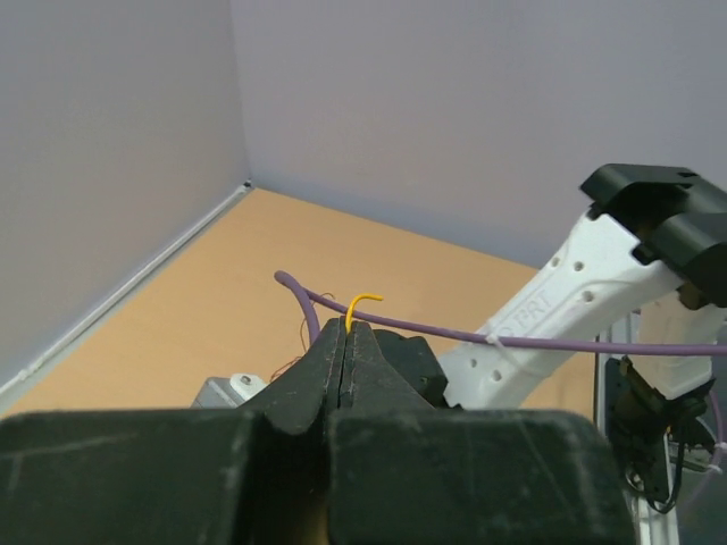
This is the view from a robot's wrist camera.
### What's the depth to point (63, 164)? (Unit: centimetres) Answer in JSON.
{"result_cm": 56}

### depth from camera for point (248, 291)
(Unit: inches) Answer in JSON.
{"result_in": 29}

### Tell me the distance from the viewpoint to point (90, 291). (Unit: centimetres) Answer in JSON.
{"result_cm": 67}

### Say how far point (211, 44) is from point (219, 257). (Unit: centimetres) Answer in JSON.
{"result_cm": 36}

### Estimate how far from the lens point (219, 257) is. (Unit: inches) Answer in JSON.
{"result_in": 31}

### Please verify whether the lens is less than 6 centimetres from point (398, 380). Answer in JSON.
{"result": false}

